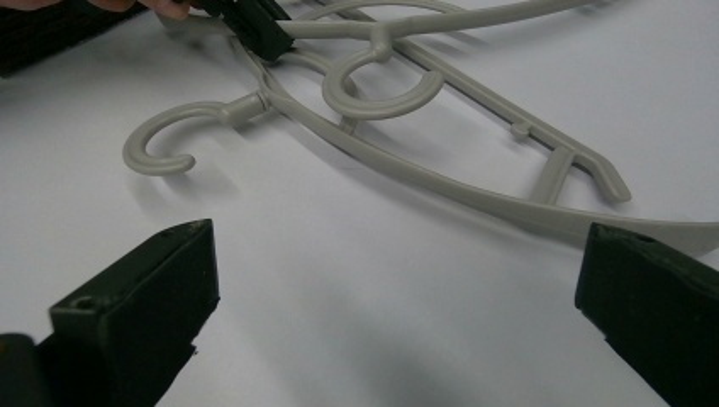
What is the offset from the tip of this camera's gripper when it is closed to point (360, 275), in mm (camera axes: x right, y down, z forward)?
(-8, 26, 55)

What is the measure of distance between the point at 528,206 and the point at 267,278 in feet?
0.414

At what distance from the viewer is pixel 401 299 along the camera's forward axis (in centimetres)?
16.0

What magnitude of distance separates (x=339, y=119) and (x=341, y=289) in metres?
0.109

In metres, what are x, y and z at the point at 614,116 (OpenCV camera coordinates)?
(0.146, -0.050, 0.208)

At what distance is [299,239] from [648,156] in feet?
0.606

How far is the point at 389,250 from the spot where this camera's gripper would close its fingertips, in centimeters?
6.4

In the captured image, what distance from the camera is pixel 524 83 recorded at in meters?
0.230

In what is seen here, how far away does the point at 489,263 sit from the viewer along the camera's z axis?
0.165m

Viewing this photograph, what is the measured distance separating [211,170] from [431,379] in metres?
0.161

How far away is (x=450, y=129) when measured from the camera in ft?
0.702

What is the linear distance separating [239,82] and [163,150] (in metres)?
0.072

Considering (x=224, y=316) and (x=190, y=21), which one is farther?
(x=190, y=21)

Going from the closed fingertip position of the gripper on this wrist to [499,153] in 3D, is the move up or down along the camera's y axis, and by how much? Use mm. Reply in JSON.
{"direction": "up", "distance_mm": 34}

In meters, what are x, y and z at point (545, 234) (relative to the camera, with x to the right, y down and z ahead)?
(0.086, 0.015, 0.170)

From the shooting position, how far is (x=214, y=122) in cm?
23.7

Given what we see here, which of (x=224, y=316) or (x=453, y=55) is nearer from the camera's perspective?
(x=224, y=316)

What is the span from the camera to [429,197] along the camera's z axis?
189 mm

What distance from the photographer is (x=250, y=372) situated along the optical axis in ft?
0.487

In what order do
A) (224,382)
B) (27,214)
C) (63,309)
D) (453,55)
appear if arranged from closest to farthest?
1. (63,309)
2. (224,382)
3. (27,214)
4. (453,55)

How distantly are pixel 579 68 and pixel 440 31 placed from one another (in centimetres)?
9.4

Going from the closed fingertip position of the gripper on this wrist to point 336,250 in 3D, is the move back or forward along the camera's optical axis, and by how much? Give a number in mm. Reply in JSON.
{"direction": "forward", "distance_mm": 64}

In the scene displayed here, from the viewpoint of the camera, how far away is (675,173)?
0.182m

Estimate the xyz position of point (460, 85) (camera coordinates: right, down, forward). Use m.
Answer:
(0.064, -0.075, 0.233)

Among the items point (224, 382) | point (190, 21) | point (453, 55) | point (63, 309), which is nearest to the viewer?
point (63, 309)

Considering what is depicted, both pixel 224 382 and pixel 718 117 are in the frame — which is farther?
pixel 718 117

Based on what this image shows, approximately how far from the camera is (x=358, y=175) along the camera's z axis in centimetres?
20.1
